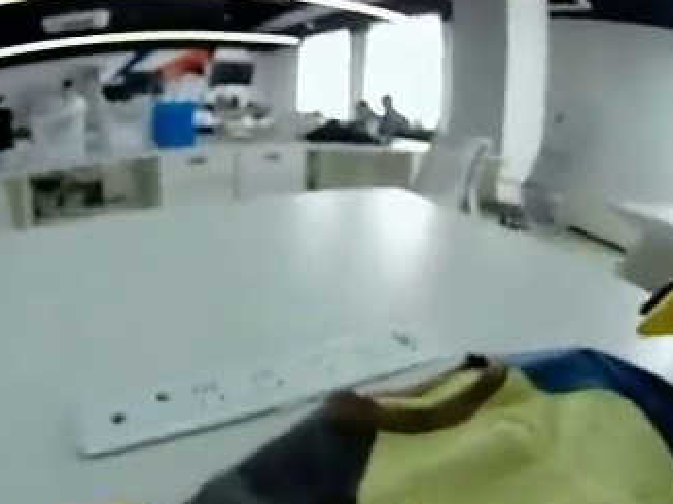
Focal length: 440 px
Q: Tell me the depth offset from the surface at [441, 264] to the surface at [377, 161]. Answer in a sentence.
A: The gap is 7.7 ft.
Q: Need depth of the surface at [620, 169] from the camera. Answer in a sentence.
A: I'd say 12.1 ft.
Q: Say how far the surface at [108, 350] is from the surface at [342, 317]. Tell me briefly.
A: Estimated: 0.7 ft.
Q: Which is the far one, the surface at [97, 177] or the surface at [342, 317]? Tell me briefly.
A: Looks like the surface at [97, 177].
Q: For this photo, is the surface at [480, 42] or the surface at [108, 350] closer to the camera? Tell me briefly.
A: the surface at [108, 350]
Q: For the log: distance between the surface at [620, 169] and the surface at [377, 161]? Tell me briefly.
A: 8.9 ft
